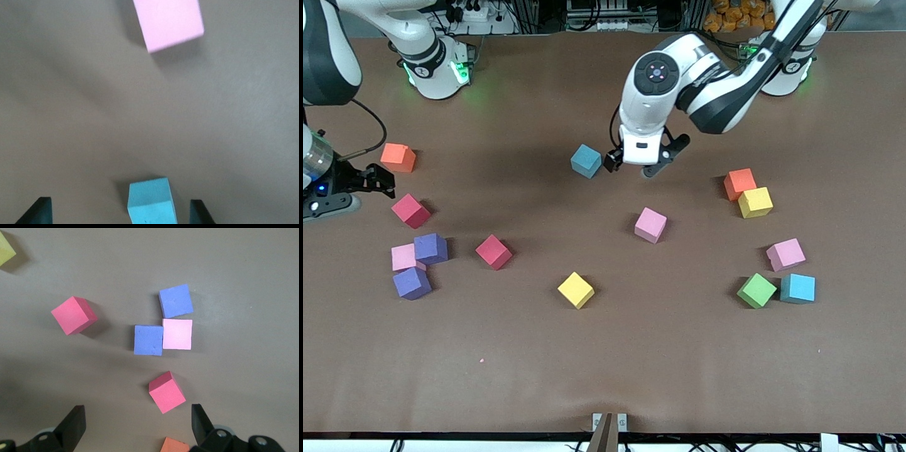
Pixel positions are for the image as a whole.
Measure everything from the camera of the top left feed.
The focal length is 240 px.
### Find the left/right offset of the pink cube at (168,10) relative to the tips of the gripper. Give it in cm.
Right: 4.2 cm.

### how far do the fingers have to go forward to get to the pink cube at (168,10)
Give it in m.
Approx. 0.080 m.

